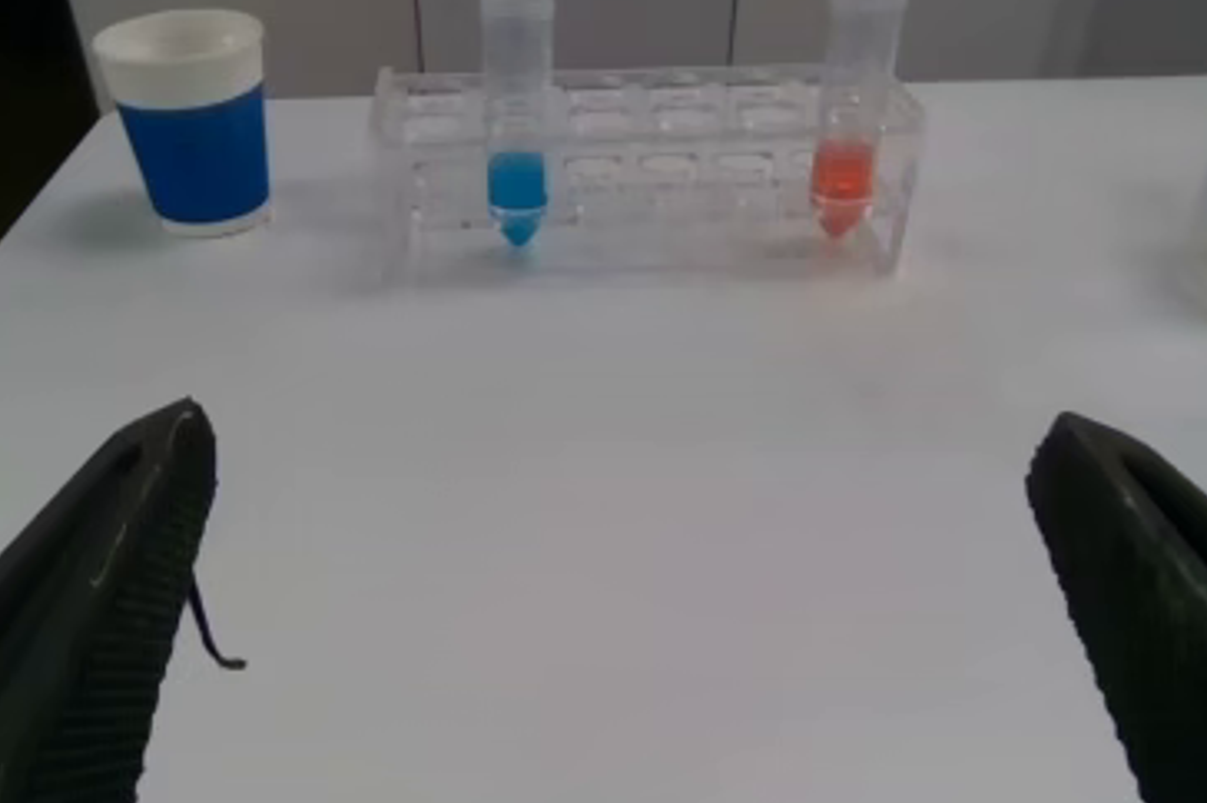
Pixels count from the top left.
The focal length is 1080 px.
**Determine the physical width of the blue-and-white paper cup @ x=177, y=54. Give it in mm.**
~64 mm

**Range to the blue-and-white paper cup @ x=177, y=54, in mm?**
~520 mm

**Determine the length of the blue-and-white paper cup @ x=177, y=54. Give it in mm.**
~108 mm

